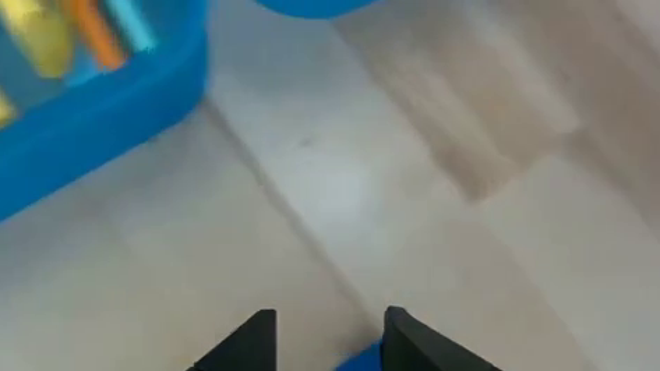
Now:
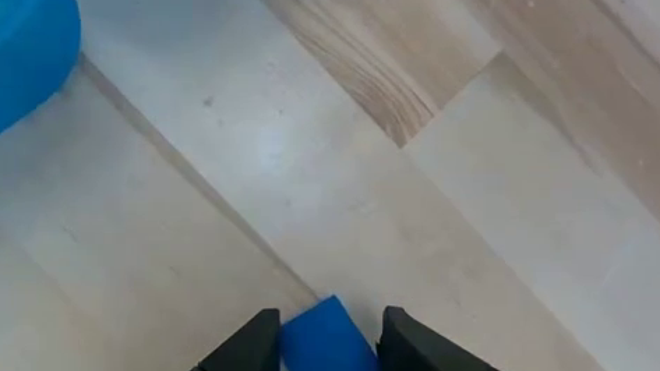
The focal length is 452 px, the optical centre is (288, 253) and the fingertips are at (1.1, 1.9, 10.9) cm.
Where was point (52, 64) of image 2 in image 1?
[179, 103]
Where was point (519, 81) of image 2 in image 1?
[595, 156]
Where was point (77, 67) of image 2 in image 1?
[199, 104]
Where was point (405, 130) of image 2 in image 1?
[477, 186]
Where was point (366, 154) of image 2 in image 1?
[435, 201]
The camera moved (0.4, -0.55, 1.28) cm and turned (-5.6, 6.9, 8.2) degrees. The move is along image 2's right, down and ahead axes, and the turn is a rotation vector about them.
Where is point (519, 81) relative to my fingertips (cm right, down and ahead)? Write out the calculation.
Match in image 1: (595, 156)
Lens distortion: small
Without the rotation = (595, 156) rotated by (5.6, -6.9, -8.2) degrees = (510, 79)
Parallax in x = 510 - 519 = -9 px, too small to triangulate
Depth: about 12.6 cm
Right of the camera = (x - centre x) * depth / focal length = (519 - 288) * 12.6 / 452 = 6.4 cm
Down from the camera = (y - centre y) * depth / focal length = (81 - 253) * 12.6 / 452 = -4.8 cm
From the fingertips = (right, down, depth) - fingertips = (6.4, -4.8, 12.6) - (1.1, 1.9, 10.9) = (5.3, -6.7, 1.7) cm
Between the fingers? no
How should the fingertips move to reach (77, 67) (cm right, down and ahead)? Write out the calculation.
Match in image 1: (199, 104)
Lens distortion: small
Without the rotation = (199, 104) rotated by (5.6, -6.9, -8.2) degrees = (111, 67)
Parallax in x = 111 - 77 = 34 px
Pixels from centre = 111 - 288 = -177 px
Depth = (focal length * move right - pixels from centre * move ahead) / parallax = (452 * 0.4 - (-177) * 1.28) / 34 = (180.8 - (-226.56)) / 34 = 407.36 / 34 = 12.0 cm
Right of the camera = (x - centre x) * depth / focal length = (77 - 288) * 12.0 / 452 = -5.6 cm
Down from the camera = (y - centre y) * depth / focal length = (67 - 253) * 12.0 / 452 = -4.9 cm
From the fingertips = (right, down, depth) - fingertips = (-5.6, -4.9, 12.0) - (1.1, 1.9, 10.9) = (-6.7, -6.8, 1.1) cm
Between the fingers? no
